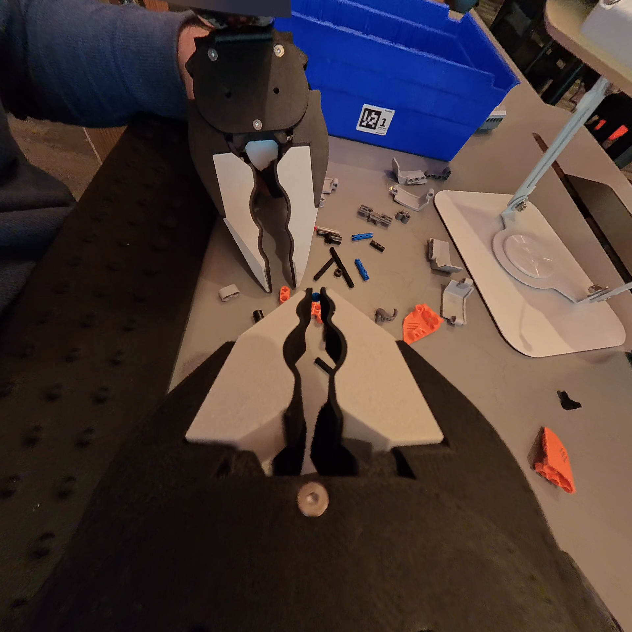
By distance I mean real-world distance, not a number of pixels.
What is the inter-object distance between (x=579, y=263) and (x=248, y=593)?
0.468 m

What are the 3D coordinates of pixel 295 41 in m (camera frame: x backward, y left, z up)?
(-0.266, 0.020, 0.275)

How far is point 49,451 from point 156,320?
0.271 ft

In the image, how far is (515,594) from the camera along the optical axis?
39 millimetres

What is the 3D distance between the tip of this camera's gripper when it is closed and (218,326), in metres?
0.093

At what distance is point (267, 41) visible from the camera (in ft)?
0.531

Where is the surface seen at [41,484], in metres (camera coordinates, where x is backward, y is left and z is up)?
(-0.127, 0.131, -0.080)

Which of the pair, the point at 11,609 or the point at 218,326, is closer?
the point at 11,609

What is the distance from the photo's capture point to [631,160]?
180.5 cm

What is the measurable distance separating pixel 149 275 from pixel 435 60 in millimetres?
348

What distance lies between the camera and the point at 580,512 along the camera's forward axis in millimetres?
195

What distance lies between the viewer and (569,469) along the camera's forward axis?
196 millimetres

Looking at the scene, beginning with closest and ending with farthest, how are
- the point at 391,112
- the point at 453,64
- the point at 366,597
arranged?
the point at 366,597
the point at 453,64
the point at 391,112

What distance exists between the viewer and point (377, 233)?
28.7 centimetres

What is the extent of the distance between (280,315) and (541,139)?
0.669m

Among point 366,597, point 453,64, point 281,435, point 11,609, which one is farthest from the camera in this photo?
point 453,64

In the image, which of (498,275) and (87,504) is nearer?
(87,504)

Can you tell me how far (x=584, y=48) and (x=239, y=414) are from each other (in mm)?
344

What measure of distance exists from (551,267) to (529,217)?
92 mm

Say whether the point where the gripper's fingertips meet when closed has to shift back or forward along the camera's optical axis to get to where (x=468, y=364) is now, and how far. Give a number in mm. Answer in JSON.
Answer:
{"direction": "forward", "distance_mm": 82}

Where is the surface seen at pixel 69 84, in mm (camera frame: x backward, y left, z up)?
(-254, 235, 222)

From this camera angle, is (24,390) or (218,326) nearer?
(24,390)

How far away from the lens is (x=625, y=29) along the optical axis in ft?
0.573

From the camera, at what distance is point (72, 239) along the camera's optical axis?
18.8cm

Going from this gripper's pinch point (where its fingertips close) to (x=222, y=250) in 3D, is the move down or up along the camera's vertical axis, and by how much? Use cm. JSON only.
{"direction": "up", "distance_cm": 4.4}

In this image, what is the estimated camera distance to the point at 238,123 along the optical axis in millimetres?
173

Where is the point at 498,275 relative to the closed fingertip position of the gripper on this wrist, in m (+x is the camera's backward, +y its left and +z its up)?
(-0.139, -0.201, 0.030)
